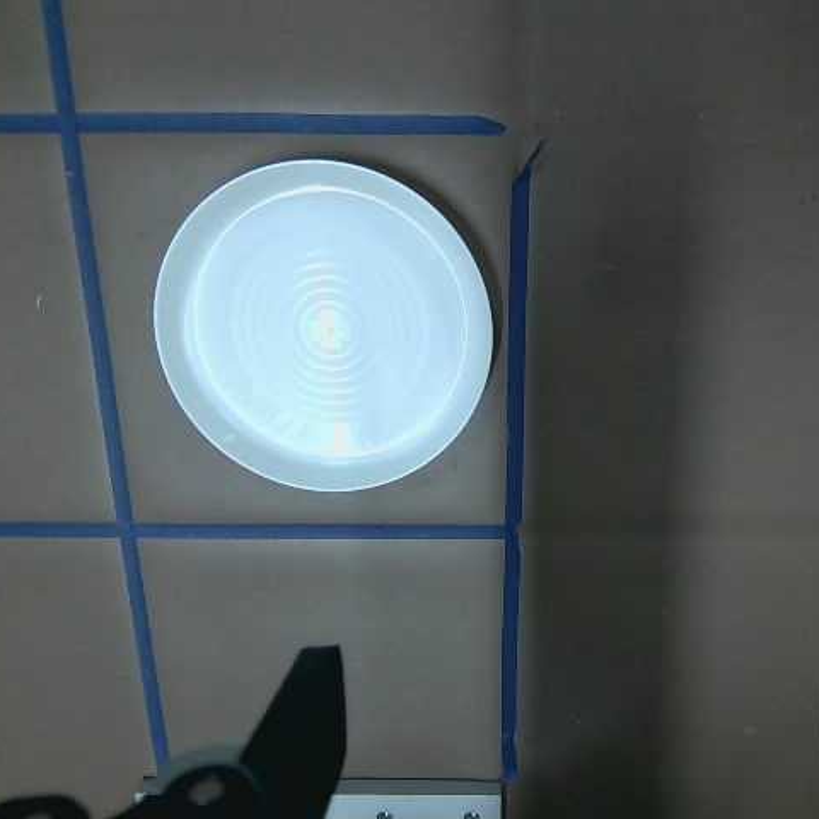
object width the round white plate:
182 millimetres
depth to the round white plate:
436 millimetres
